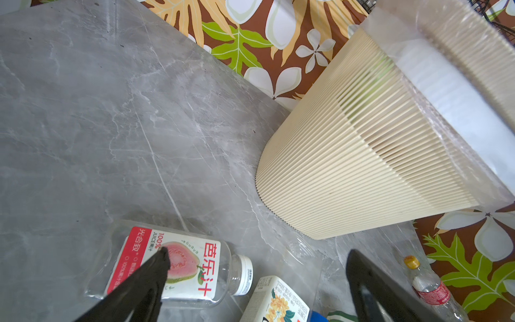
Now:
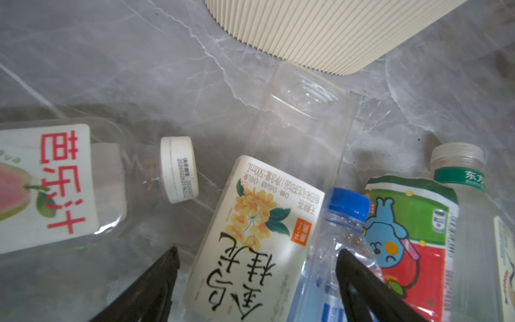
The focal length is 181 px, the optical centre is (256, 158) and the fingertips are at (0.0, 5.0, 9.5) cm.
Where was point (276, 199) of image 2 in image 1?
[289, 305]
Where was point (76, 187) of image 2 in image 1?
[212, 272]
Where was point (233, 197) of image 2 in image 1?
[269, 297]
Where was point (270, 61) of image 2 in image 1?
[280, 221]
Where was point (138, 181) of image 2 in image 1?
[231, 276]
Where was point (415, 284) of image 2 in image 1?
out of view
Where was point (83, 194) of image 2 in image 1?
[214, 276]
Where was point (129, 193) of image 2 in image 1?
[228, 282]
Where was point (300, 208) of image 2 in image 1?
[298, 314]
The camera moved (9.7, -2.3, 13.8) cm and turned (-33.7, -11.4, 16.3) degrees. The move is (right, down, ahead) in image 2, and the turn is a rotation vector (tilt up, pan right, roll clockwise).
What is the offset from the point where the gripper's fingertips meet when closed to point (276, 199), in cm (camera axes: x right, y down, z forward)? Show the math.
Match in image 1: (289, 305)
Lens distortion: small
With the camera's turn undone = (289, 305) rotated by (33.7, 11.4, -16.3) degrees = (338, 164)
Disparity in x = 338 - 276 = 62 px
Pixels from centre = 338 - 256 = 82 px
Depth = (focal length * move right - pixels from centre * move ahead) / disparity = (181 * 9.7 - 82 * 13.8) / 62 = (1755.7 - 1131.6) / 62 = 624.1 / 62 = 10.1 cm
Right of the camera = (x - centre x) * depth / focal length = (276 - 256) * 10.1 / 181 = 1.1 cm
Down from the camera = (y - centre y) * depth / focal length = (199 - 158) * 10.1 / 181 = 2.3 cm
Offset = (right, down, depth) - fingertips = (1.1, 2.3, 10.1) - (0.0, 5.0, 9.5) = (1.1, -2.7, 0.6) cm
Is that point where the fingertips would close? no
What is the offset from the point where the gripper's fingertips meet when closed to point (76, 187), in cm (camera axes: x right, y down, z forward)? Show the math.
Match in image 1: (212, 272)
Lens distortion: small
With the camera's turn undone = (212, 272) rotated by (33.7, 11.4, -16.3) degrees = (267, 155)
Disparity in x = 267 - 76 = 191 px
Pixels from centre = 267 - 256 = 11 px
Depth = (focal length * move right - pixels from centre * move ahead) / disparity = (181 * 9.7 - 11 * 13.8) / 191 = (1755.7 - 151.8) / 191 = 1603.9 / 191 = 8.4 cm
Right of the camera = (x - centre x) * depth / focal length = (76 - 256) * 8.4 / 181 = -8.4 cm
Down from the camera = (y - centre y) * depth / focal length = (187 - 158) * 8.4 / 181 = 1.3 cm
Offset = (right, down, depth) - fingertips = (-8.4, 1.3, 8.4) - (0.0, 5.0, 9.5) = (-8.4, -3.7, -1.1) cm
Is that point where the fingertips would close? no
